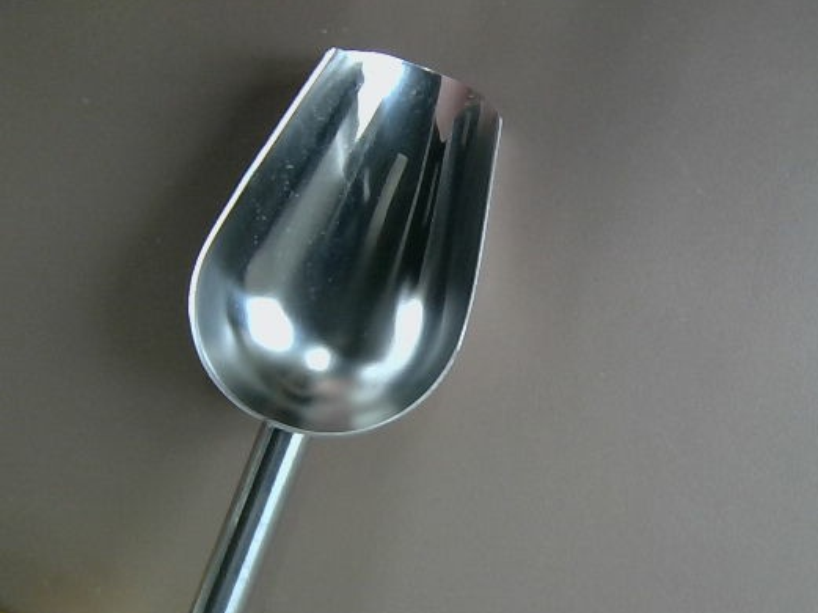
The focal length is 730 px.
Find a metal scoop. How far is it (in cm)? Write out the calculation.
Position in the image: (333, 280)
Endpoints: (188, 300), (392, 419)
Span in pixels = sqrt((392 - 188)**2 + (419 - 300)**2) = 236 px
Physical span ~ 8.2 cm
Distance from the camera = focal length * physical span / span in pixels = 730 * 8.2 / 236 = 25.4 cm
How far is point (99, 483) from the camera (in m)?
0.31
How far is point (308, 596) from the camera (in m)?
0.31
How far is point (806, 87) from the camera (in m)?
0.29
